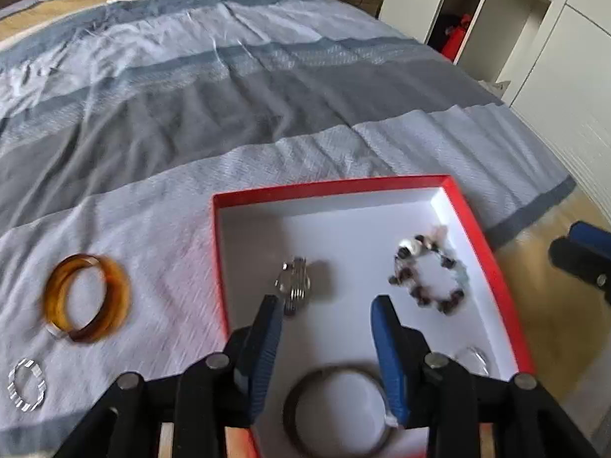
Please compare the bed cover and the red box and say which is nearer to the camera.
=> Looking at the bed cover and the red box, what sits nearer the lens is the red box.
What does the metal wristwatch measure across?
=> For the metal wristwatch, the width is 2.7 cm.
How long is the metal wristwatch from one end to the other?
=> The length of the metal wristwatch is about 3.7 cm.
